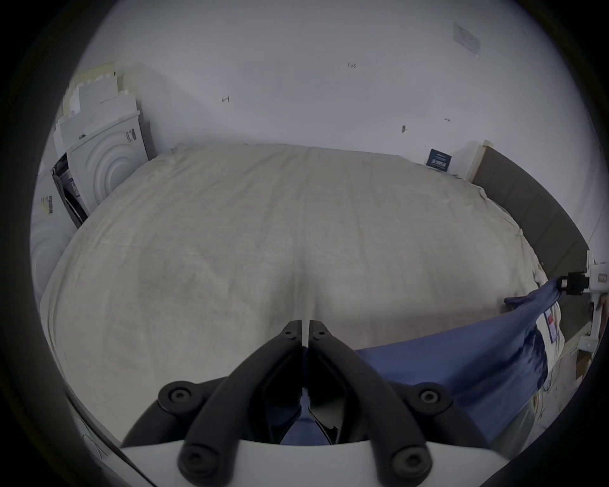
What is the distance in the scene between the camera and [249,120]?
2.592 ft

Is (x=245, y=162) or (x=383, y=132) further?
(x=383, y=132)

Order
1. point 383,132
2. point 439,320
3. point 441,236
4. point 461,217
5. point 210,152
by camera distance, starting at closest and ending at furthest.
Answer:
point 439,320, point 441,236, point 461,217, point 210,152, point 383,132

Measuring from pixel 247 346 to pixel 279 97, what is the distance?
100.8 cm

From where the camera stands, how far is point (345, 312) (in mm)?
249

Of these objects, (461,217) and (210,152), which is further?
(210,152)

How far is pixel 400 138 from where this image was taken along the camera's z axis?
0.80 meters

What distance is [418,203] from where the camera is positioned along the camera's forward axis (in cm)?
49.2

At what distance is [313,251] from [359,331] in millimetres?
159

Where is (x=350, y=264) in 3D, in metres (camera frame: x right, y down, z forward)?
(0.080, 0.036, 0.309)

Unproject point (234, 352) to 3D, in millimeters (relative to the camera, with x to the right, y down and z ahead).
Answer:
(-93, 142, 196)

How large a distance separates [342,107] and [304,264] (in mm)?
860

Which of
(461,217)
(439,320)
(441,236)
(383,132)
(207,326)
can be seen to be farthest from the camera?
(383,132)

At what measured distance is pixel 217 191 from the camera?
45.1 centimetres

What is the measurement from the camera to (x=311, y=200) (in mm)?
436

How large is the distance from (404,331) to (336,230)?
232 millimetres

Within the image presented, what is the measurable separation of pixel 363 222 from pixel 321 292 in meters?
0.21

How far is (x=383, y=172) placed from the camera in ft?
2.08

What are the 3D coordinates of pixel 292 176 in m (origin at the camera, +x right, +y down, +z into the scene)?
(-0.038, -0.212, 0.533)

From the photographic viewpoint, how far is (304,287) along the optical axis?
0.896 feet

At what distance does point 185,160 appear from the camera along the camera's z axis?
64.6 cm

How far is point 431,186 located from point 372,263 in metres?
0.57

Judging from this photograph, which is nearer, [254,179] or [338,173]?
[254,179]
